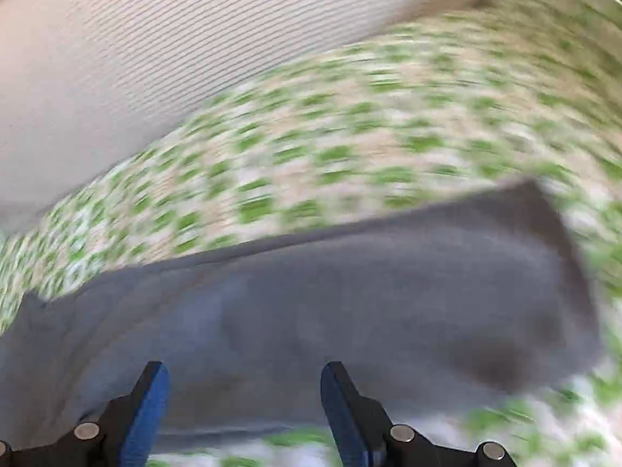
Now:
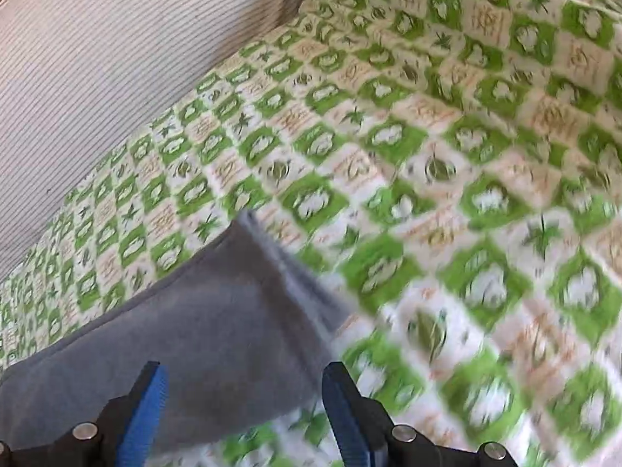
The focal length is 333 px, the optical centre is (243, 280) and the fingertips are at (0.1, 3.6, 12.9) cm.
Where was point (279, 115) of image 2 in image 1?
[505, 93]
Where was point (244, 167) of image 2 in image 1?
[481, 128]
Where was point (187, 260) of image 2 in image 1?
[441, 199]
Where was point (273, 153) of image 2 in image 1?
[510, 126]
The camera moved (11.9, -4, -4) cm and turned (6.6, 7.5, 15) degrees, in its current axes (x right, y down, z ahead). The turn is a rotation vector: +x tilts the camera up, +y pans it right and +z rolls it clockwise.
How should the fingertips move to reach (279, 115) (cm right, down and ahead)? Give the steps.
In image 1: (505, 93)
Lens distortion: too large to triangulate
Estimated depth ≈ 26.0 cm
Right of the camera ≈ 3.1 cm
Down from the camera ≈ -14.2 cm
From the fingertips = (right, down, depth) - fingertips = (3.1, -14.2, 26.0) - (0.1, 3.6, 12.9) = (3.0, -17.8, 13.1) cm
Is that point where the fingertips would close? no
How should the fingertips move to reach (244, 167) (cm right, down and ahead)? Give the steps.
In image 1: (481, 128)
Lens distortion: too large to triangulate
Estimated depth ≈ 25.8 cm
Right of the camera ≈ 0.1 cm
Down from the camera ≈ -9.1 cm
From the fingertips = (right, down, depth) - fingertips = (0.1, -9.1, 25.8) - (0.1, 3.6, 12.9) = (0.0, -12.7, 12.9) cm
Is that point where the fingertips would close? no
